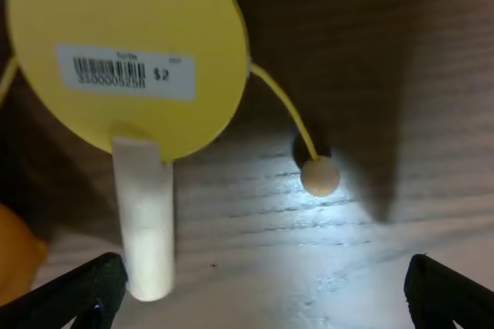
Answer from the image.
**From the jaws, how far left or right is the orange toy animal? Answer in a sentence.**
The horizontal offset in the image from the tool tip to the orange toy animal is 6.0 cm to the left.

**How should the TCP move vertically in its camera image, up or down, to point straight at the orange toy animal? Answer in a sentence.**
To be aimed dead at the orange toy animal, I should move in my camera view up.

